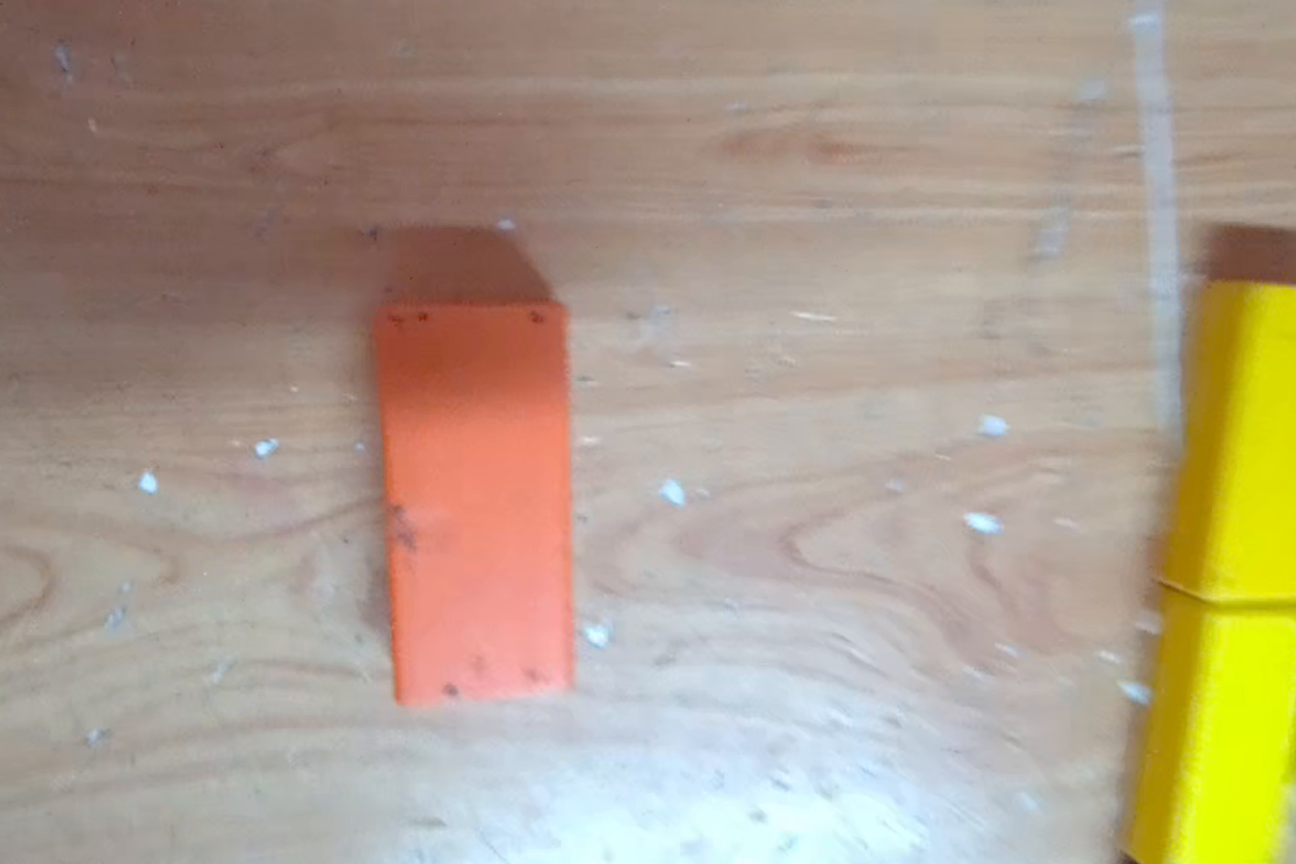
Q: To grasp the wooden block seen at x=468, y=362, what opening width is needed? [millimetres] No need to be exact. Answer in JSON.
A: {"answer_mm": 29}
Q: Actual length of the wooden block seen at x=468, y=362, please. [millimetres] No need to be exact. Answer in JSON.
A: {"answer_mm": 60}
